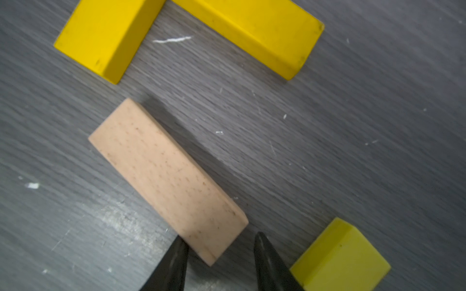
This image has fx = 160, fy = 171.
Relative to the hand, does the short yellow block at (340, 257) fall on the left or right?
Right for the short yellow block at (340, 257).
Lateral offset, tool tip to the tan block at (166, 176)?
Approximately 3.1 centimetres left.
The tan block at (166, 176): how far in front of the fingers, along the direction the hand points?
0.6 centimetres or so.
